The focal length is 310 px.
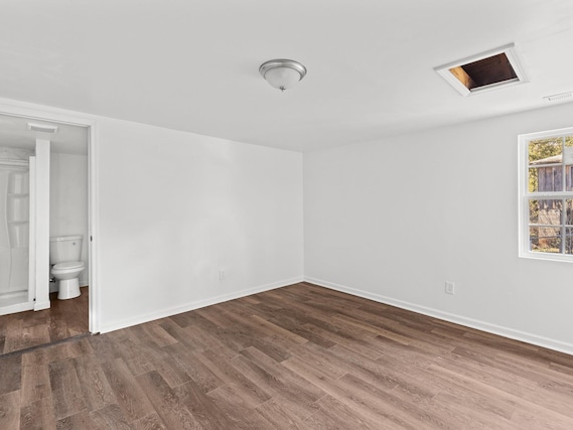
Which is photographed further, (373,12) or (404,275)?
(404,275)

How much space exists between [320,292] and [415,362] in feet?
7.21

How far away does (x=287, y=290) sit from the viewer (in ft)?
15.9

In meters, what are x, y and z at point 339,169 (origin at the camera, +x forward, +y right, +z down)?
(4.73, 0.83, -0.70)

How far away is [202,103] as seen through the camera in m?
2.85

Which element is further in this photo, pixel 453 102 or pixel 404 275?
pixel 404 275

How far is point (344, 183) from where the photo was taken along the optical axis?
183 inches

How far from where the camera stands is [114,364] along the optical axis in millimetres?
2646

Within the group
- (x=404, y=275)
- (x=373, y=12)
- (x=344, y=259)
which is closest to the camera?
(x=373, y=12)

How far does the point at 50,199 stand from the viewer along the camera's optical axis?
5016 millimetres

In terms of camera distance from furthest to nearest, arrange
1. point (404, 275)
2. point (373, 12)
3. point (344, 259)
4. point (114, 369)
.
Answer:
1. point (344, 259)
2. point (404, 275)
3. point (114, 369)
4. point (373, 12)

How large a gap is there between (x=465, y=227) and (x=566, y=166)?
104cm

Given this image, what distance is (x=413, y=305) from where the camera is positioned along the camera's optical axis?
12.6 feet

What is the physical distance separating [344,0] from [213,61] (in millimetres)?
977

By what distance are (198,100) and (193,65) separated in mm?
680

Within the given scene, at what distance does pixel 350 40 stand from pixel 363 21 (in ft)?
0.61

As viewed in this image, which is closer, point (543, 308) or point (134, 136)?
point (543, 308)

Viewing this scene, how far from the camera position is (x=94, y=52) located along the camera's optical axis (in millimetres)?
1944

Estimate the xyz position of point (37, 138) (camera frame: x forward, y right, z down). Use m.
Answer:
(4.10, -3.22, -1.00)

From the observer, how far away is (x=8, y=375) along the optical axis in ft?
8.19

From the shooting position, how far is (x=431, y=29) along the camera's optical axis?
5.37 feet

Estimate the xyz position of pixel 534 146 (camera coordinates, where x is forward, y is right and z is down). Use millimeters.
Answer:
(2972, 2474, -684)

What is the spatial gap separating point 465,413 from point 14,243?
5.48 meters
